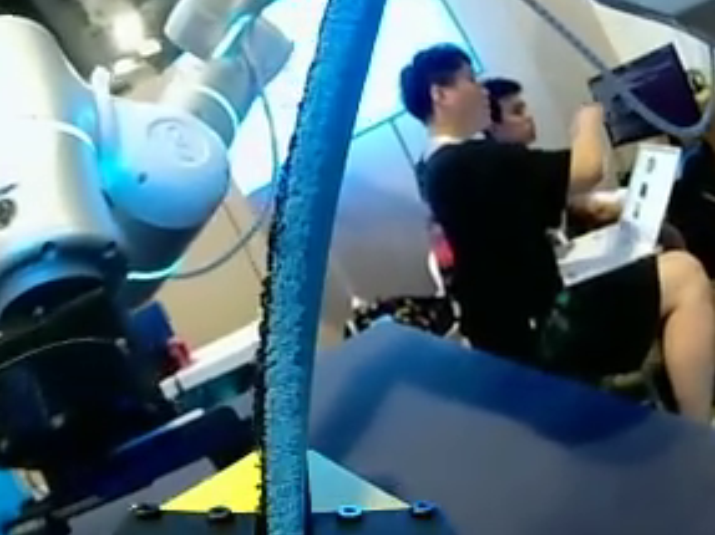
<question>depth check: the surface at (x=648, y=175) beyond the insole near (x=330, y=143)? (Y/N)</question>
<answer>Y</answer>
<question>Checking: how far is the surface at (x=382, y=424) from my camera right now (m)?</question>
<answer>0.596 meters</answer>
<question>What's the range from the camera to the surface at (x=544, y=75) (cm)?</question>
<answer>233.3 centimeters</answer>
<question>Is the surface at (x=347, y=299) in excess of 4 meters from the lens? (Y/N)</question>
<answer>N</answer>
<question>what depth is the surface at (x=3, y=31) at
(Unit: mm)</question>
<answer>239 millimeters</answer>
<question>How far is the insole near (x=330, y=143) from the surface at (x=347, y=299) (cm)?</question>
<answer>211.7 centimeters</answer>
